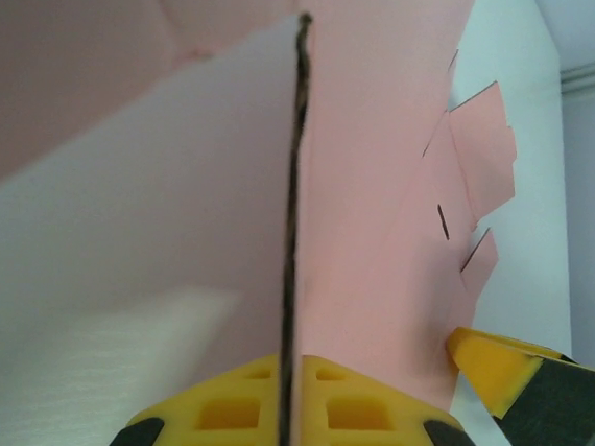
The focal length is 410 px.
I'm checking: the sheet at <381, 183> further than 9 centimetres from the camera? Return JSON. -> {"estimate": true}
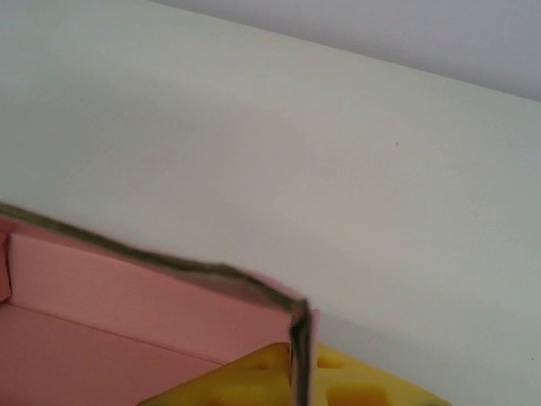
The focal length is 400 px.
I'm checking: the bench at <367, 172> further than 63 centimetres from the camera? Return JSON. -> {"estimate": false}
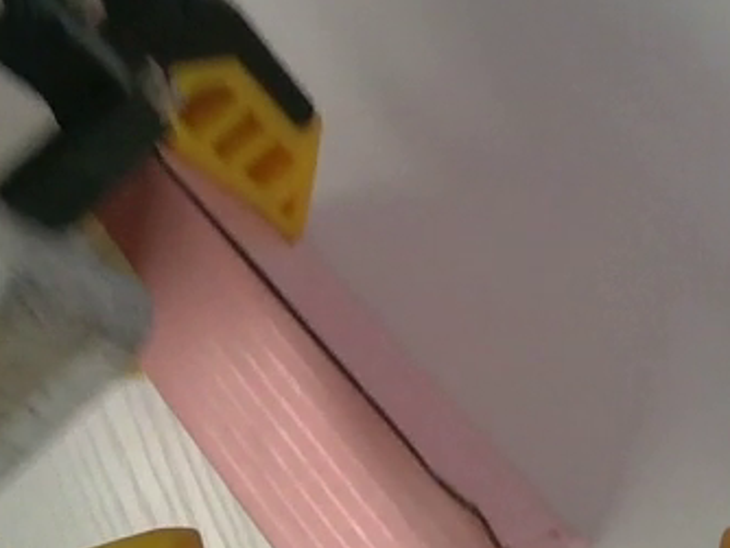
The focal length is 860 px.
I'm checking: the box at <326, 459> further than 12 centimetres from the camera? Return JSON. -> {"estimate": true}
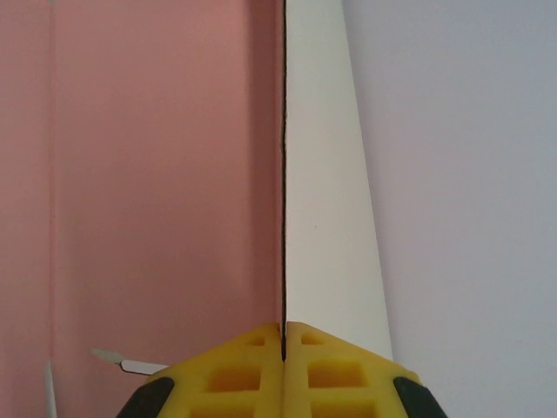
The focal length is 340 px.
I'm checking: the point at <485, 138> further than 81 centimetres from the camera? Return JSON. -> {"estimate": false}
